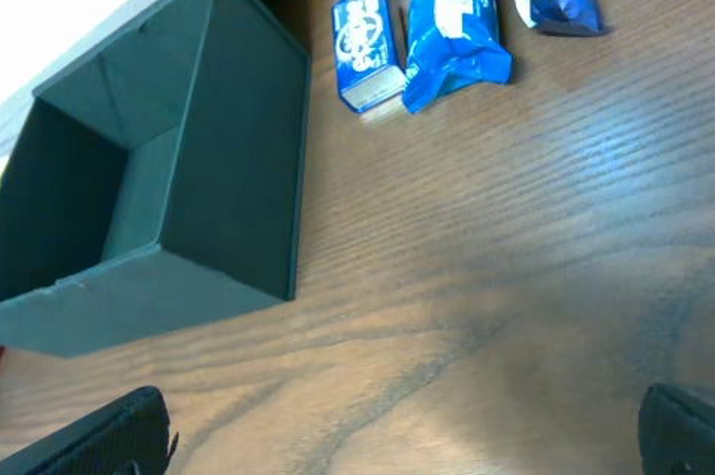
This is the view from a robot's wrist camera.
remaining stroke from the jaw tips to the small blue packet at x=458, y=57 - 171 mm
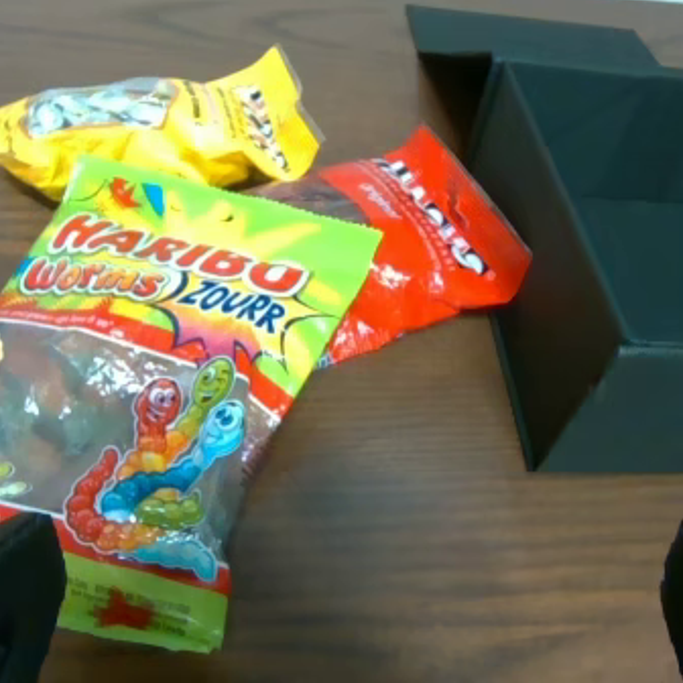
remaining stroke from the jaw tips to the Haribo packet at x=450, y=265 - 196 mm
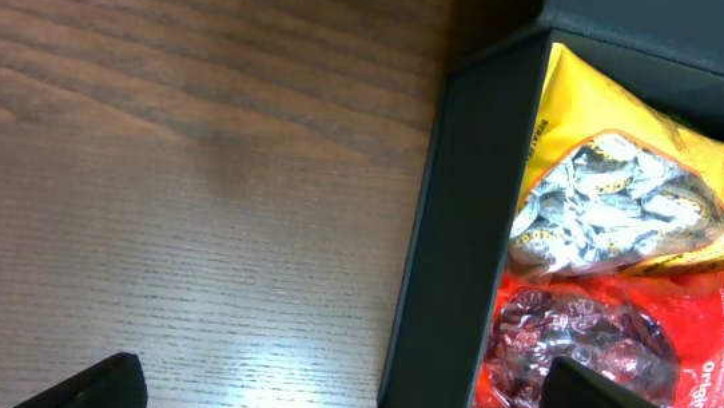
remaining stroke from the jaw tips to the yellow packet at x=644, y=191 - 88 mm
